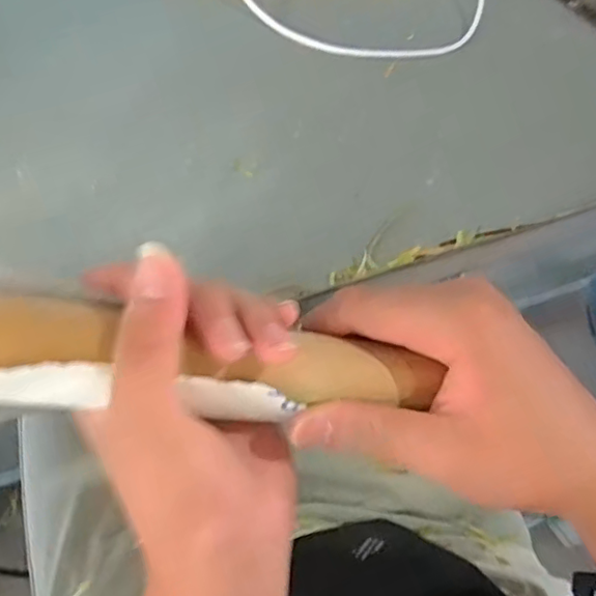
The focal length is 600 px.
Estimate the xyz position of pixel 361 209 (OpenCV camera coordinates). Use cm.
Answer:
(3.6, -5.1, 34.6)

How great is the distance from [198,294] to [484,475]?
123mm

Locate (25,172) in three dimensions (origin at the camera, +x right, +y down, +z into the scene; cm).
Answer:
(-16.3, -7.5, 35.1)

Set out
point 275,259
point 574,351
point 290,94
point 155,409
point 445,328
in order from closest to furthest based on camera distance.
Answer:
point 155,409 → point 445,328 → point 275,259 → point 290,94 → point 574,351

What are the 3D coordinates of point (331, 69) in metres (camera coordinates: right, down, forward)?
(0.023, -0.162, 0.420)

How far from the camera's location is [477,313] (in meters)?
0.228

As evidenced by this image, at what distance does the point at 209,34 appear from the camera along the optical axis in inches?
16.86

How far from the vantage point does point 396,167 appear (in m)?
0.368

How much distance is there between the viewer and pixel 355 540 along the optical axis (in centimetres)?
42.2

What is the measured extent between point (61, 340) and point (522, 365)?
17.2 centimetres

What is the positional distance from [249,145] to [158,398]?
213mm

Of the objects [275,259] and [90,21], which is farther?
[90,21]

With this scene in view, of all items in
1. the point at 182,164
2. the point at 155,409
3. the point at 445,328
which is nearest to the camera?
the point at 155,409

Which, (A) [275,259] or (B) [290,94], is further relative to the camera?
(B) [290,94]

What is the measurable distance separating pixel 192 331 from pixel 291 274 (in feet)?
0.350

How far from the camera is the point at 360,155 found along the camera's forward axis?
14.72 inches

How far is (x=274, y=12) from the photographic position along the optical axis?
0.454m

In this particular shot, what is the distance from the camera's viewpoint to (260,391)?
0.722 feet

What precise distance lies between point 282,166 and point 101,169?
0.356 feet

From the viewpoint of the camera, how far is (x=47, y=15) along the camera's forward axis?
1.507ft

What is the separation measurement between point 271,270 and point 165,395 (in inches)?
5.05

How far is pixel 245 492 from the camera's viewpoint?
0.730 feet

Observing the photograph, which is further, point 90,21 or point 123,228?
point 90,21
